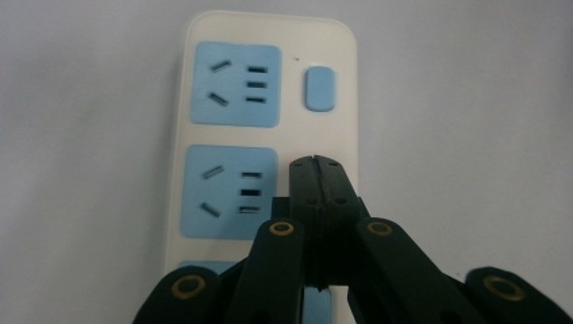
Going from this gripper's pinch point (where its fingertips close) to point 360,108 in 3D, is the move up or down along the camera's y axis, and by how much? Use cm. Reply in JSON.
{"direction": "up", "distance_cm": 3.5}

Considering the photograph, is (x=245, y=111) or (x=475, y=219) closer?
(x=245, y=111)

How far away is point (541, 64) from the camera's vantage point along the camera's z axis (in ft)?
0.518

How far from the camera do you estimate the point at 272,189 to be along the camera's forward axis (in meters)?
0.113

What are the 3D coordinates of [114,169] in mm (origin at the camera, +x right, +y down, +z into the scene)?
(-83, 3, 141)

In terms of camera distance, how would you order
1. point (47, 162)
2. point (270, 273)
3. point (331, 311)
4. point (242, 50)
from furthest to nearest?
point (47, 162) → point (242, 50) → point (331, 311) → point (270, 273)

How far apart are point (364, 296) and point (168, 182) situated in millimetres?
107

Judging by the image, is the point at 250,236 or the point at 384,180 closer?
the point at 250,236

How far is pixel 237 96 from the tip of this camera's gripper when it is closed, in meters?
0.045

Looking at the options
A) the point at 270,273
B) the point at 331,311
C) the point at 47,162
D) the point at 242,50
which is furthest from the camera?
the point at 47,162

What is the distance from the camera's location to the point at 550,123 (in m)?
0.154

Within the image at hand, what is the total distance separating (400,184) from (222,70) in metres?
0.099

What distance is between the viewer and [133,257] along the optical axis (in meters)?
0.135

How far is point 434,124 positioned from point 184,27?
13.9 centimetres

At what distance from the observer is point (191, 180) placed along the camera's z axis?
112 mm

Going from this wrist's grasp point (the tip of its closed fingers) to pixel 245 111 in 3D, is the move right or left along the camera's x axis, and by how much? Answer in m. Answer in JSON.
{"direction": "left", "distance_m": 0.026}

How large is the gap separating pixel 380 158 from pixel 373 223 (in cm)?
8.1

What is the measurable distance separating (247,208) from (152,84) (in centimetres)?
8.6

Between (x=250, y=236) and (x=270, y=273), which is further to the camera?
(x=250, y=236)

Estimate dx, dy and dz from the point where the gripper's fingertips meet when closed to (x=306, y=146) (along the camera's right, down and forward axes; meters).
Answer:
(-0.002, -0.014, 0.002)

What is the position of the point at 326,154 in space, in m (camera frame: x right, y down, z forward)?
(0.016, -0.003, 0.116)

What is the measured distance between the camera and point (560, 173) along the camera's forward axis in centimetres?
15.0

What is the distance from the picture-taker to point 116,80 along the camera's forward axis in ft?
0.482

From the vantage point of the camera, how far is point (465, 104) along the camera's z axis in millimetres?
153

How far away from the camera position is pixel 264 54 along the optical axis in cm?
12.0

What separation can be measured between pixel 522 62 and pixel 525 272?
109mm

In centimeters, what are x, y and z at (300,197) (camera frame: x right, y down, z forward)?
(0.4, 1.0, 7.9)
